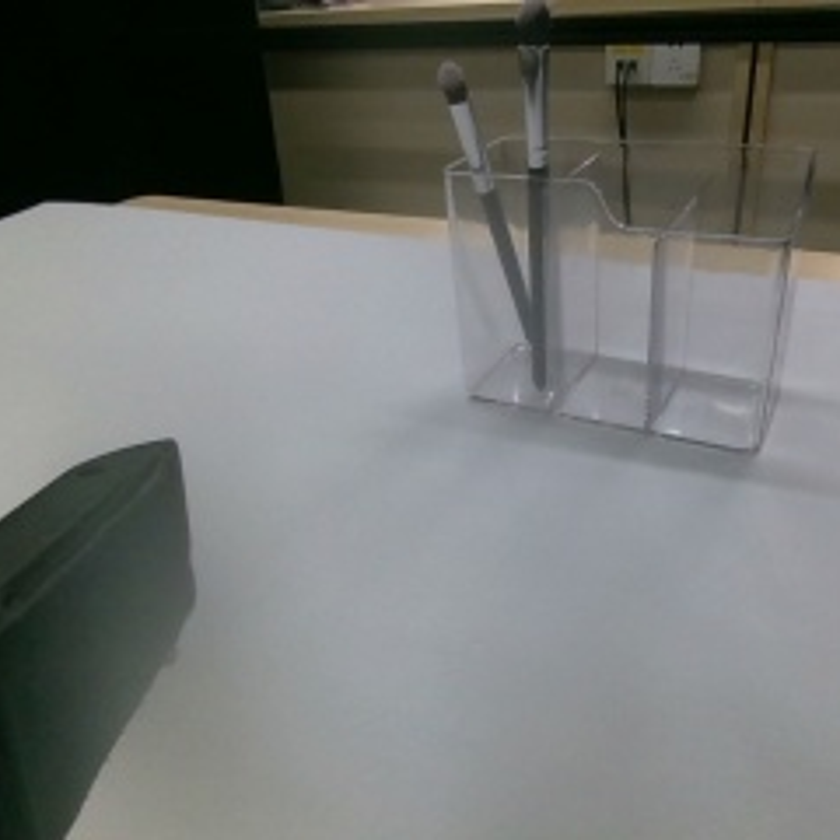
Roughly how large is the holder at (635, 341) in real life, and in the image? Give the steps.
Physical span: about 12.8 cm
Opposite edges: (455, 284), (790, 300)
Apparent span = sqrt((790 - 455)^2 + (300 - 284)^2) = 335 px
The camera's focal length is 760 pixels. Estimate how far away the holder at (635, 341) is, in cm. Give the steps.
Depth = focal length * physical span / apparent span = 760 * 12.8 / 335 = 29.0 cm
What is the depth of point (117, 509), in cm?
7.5
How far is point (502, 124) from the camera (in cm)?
159.4
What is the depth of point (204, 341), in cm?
41.1
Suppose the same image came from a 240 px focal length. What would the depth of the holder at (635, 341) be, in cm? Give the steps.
Depth = focal length * physical span / apparent span = 240 * 12.8 / 335 = 9.2 cm
